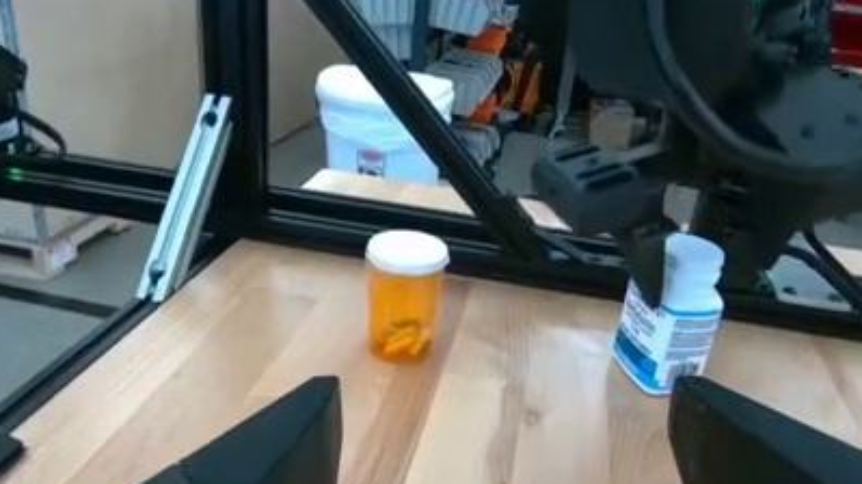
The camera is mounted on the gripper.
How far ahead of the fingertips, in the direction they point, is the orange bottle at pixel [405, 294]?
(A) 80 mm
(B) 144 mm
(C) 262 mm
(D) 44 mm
C
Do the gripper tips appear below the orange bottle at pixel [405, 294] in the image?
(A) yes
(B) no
A
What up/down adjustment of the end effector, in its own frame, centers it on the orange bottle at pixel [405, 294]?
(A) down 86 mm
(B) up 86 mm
A
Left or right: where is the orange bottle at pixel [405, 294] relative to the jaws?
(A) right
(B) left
B
